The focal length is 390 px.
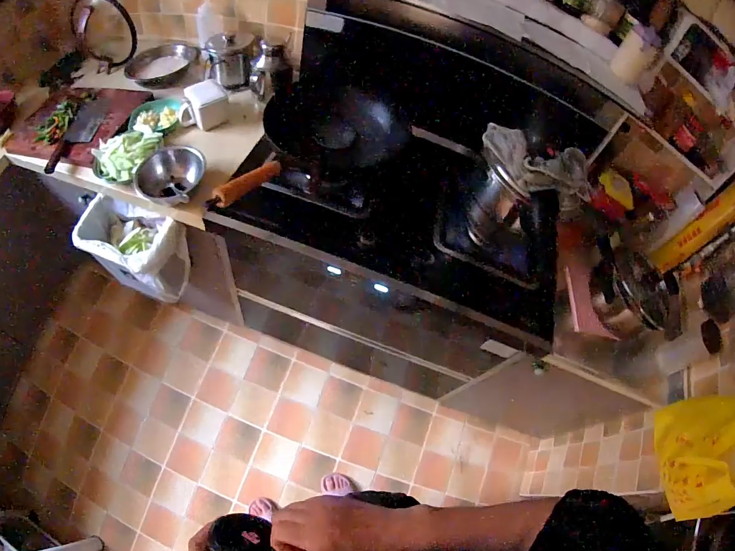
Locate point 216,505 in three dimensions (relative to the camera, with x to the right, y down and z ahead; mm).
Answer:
(-535, 820, 1119)

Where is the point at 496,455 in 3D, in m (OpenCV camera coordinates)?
(0.538, 0.722, 1.387)

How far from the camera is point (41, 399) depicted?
3.291 ft

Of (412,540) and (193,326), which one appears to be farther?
(193,326)

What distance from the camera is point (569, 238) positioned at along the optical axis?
87.8 cm

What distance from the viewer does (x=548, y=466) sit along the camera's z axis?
3.989ft

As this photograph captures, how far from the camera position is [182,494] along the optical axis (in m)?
1.10

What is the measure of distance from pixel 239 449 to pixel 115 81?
51.94 inches

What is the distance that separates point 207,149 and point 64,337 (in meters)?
0.95

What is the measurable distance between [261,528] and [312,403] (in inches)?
42.12

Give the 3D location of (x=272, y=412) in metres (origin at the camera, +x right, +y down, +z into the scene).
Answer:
(-0.351, 0.507, 1.327)

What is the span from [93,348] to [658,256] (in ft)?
6.17

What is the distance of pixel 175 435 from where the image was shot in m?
1.19

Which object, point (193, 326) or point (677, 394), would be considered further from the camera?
point (193, 326)

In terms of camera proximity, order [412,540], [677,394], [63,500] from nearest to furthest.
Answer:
[412,540] < [677,394] < [63,500]

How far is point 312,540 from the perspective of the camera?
11.25 inches

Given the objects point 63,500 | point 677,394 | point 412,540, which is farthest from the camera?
point 63,500

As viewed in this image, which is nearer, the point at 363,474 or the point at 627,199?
the point at 627,199

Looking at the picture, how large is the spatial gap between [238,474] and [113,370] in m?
0.60

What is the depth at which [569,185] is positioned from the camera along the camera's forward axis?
64.1cm

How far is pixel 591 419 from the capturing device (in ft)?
4.01

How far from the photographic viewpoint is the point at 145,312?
1.24 m

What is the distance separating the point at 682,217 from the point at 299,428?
1487 mm
